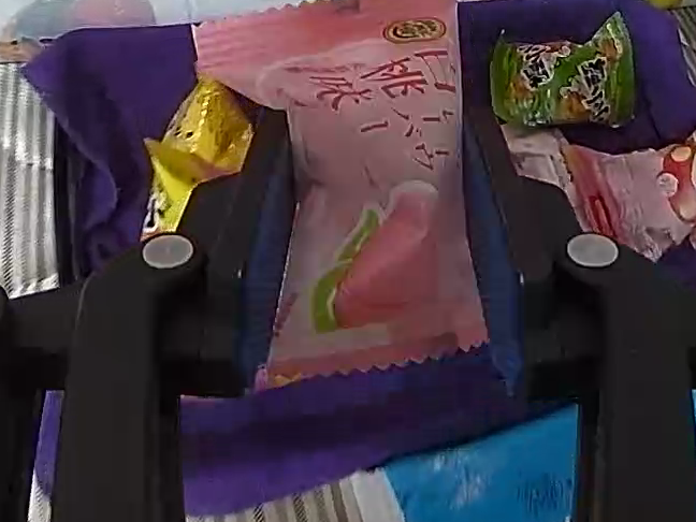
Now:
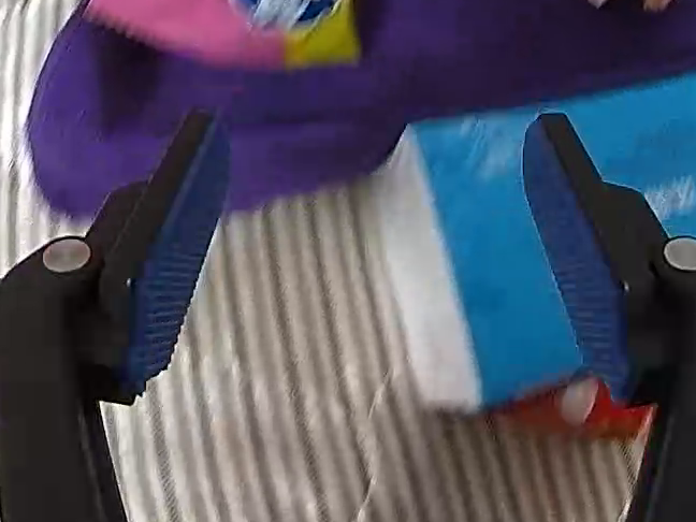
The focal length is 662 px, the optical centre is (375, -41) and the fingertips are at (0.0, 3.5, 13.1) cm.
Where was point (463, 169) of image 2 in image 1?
[438, 501]
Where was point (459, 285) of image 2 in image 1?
out of view
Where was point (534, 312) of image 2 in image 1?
out of view
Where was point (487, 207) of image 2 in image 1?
out of view
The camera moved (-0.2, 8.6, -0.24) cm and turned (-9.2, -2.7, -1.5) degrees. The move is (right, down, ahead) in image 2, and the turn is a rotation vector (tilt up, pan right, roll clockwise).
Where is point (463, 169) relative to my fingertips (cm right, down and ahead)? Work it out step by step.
Same point in image 1: (438, 501)
Lens distortion: too large to triangulate
Depth by eye ≈ 18.5 cm
Right of the camera ≈ 2.6 cm
Down from the camera ≈ 6.1 cm
Offset = (right, down, depth) − fingertips = (2.6, 6.1, 18.5) − (0.0, 3.5, 13.1) = (2.6, 2.6, 5.4) cm
Would the fingertips close on that exact spot? no
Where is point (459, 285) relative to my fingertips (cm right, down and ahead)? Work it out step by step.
Same point in image 1: out of view, so can't triangulate
Depth by eye ≈ 16.4 cm
Right of the camera ≈ 2.3 cm
Down from the camera ≈ 8.9 cm
Offset = (right, down, depth) − fingertips = (2.3, 8.9, 16.4) − (0.0, 3.5, 13.1) = (2.3, 5.4, 3.3) cm
Would the fingertips close on that exact spot? no
